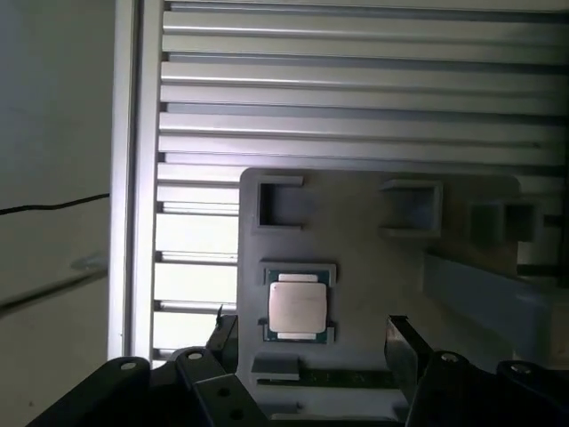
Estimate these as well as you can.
Determine the distance from the small silver-grey square cpu at 298,307 to the surface at 135,211. Reply in plain English. -> Somewhere around 15.0 cm.
I'd like the distance from the camera to the surface at 230,44. Reply in plain English. -> That's 27.5 cm.
Depth of the small silver-grey square cpu at 298,307 from the viewer? Reply in plain English. -> Roughly 25.8 cm from the viewpoint.
